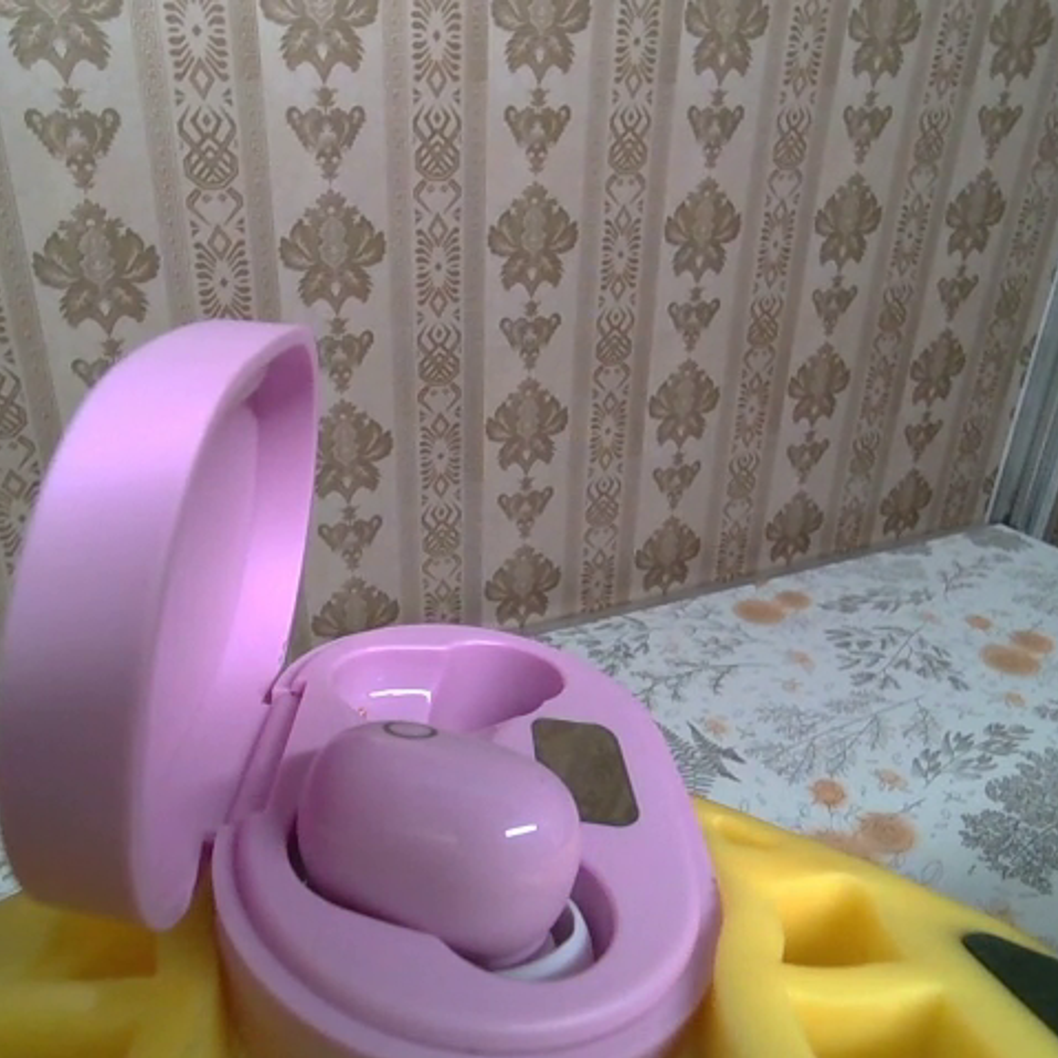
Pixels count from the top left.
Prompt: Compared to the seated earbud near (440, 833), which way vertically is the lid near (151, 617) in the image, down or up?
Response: up

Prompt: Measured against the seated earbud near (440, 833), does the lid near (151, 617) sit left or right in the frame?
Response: left

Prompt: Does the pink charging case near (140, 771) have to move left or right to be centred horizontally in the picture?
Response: right

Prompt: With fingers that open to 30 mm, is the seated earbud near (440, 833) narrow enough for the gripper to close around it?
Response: yes

